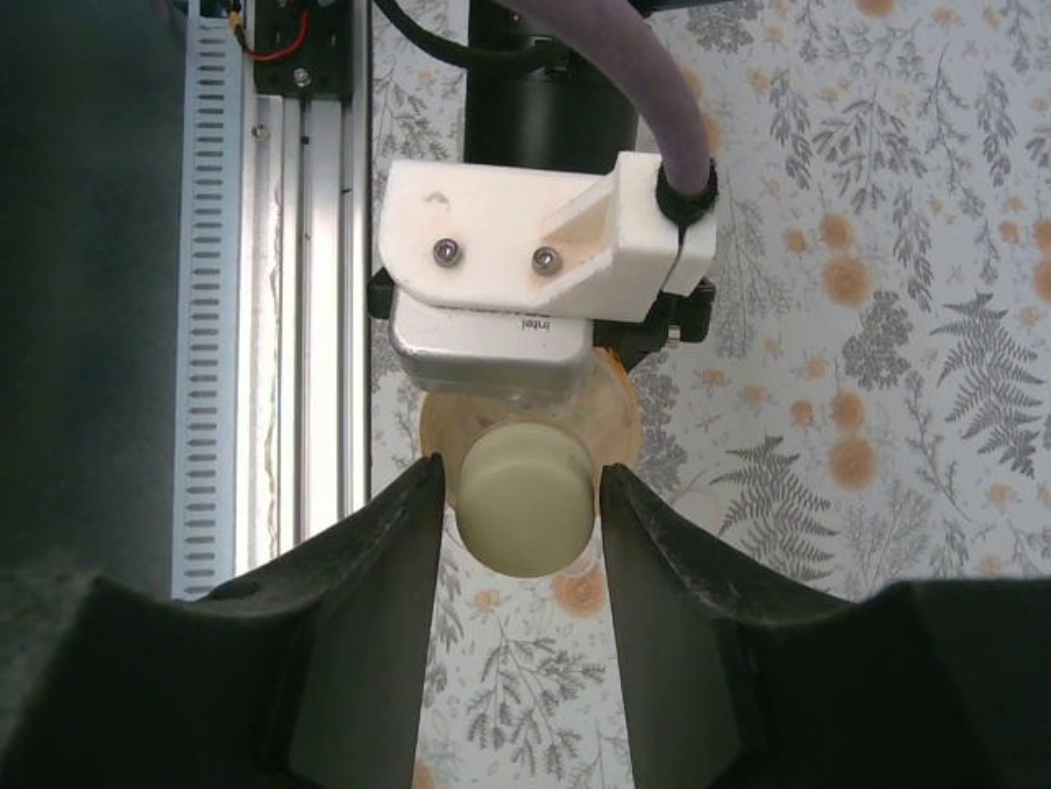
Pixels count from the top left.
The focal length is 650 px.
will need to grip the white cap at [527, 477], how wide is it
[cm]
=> roughly 2.9cm
